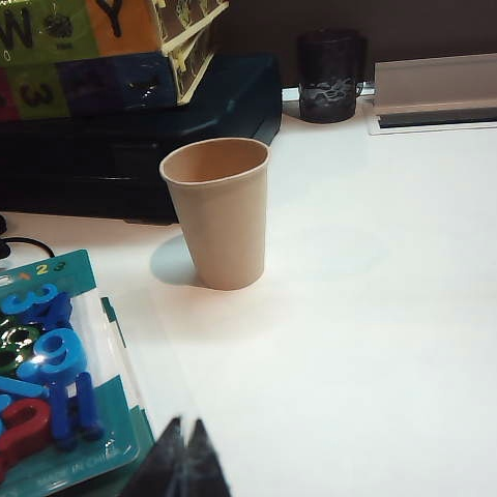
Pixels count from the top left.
### Starting from the centre of the picture, which direction leads away from the dark mug at 331,54, left or right?
[1] left
[2] right
[1] left

### Which side of the dark mug at 331,54, right or left in the camera view, faces away from the beige cup at 235,212?
[1] left
[2] right
[2] right

### If y grows downward from the top of the photo, does the beige cup at 235,212 have a smaller y than the dark mug at 331,54?
[1] no
[2] yes
[1] no

### Suppose the beige cup at 235,212 were placed in the dark mug at 331,54's spot. Would it appear larger in the camera image than it does now?
[1] no
[2] yes
[1] no

